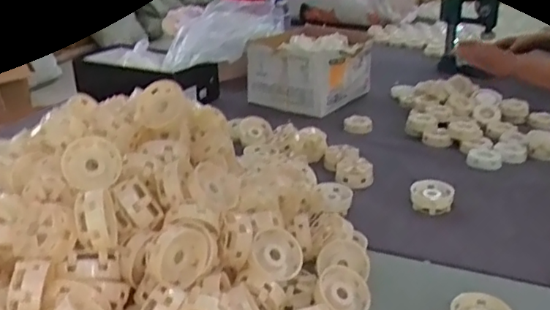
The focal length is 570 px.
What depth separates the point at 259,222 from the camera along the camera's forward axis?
0.709 metres

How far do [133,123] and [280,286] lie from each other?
0.284 m

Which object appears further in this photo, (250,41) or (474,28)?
(474,28)

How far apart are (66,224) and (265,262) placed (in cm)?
22.9

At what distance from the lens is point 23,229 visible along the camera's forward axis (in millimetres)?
610

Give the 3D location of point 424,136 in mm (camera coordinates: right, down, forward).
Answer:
(305, -38, 1173)

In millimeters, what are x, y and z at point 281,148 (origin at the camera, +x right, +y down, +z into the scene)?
(12, -13, 1101)

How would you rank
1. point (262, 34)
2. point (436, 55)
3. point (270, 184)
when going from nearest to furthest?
point (270, 184)
point (262, 34)
point (436, 55)

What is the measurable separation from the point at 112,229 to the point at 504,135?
2.785 feet

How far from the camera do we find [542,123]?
1.331 metres

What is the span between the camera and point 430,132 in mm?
1157

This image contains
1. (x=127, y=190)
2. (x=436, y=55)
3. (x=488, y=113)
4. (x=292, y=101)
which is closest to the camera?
(x=127, y=190)

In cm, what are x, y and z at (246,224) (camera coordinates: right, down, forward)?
(-3.3, 8.2, 68.1)

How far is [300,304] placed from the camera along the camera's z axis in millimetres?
688

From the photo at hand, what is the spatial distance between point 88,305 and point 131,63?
955 millimetres

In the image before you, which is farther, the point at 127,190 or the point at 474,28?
the point at 474,28

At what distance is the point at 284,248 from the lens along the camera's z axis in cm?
72.0

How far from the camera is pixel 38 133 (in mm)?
739

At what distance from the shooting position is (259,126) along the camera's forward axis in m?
1.184

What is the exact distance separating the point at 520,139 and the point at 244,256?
71.0cm

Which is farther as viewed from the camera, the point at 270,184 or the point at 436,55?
the point at 436,55

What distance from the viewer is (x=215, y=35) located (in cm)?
136.7

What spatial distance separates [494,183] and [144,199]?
64.1 cm
